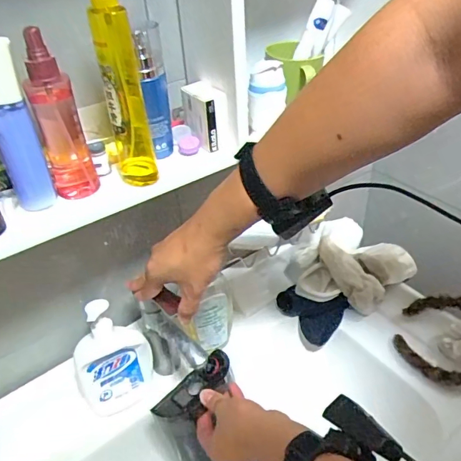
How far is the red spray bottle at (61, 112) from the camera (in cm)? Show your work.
Opposite edges: (27, 26), (83, 198)
Real span ≈ 18.0 cm
Span in pixels = √((83 − 27)² + (198 − 26)²) = 181 px
Focal length ≈ 440 px
Depth = focal length × real span / span in pixels = 440 × 18.0 / 181 = 43.8 cm
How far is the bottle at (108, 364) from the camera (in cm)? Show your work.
Opposite edges: (105, 299), (105, 415)
Real span ≈ 16.9 cm
Span in pixels = 415 − 299 = 116 px
Depth = focal length × real span / span in pixels = 440 × 16.9 / 116 = 64.1 cm
